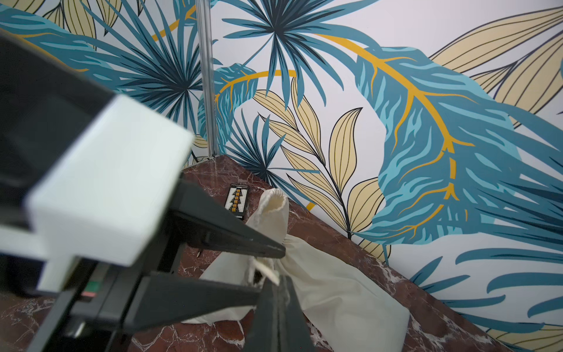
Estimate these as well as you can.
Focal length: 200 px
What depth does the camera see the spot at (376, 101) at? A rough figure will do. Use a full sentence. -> The z-distance from the camera to the spot at (376, 101) is 17 inches.
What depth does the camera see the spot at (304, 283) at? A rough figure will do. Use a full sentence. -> The z-distance from the camera to the spot at (304, 283) is 14 inches.
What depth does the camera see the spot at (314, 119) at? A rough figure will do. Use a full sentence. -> The z-distance from the camera to the spot at (314, 119) is 22 inches.
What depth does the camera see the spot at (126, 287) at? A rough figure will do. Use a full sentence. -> The z-distance from the camera to the spot at (126, 287) is 3 inches.
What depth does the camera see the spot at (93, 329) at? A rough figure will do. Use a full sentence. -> The z-distance from the camera to the spot at (93, 329) is 3 inches.
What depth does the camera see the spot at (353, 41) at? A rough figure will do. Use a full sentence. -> The z-distance from the camera to the spot at (353, 41) is 17 inches.
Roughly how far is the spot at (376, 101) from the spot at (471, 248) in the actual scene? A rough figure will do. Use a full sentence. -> The spot at (376, 101) and the spot at (471, 248) sit about 14 inches from each other.
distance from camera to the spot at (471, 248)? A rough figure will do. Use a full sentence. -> From the look of it, the spot at (471, 248) is 16 inches from the camera.
